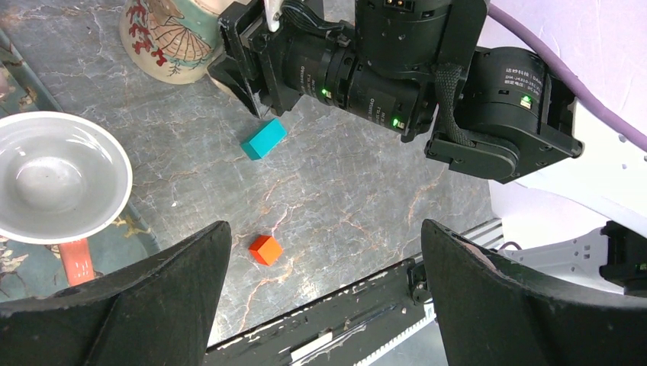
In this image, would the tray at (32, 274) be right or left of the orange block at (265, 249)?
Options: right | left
left
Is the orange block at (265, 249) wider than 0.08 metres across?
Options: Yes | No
No
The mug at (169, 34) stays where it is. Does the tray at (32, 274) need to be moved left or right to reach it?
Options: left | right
right
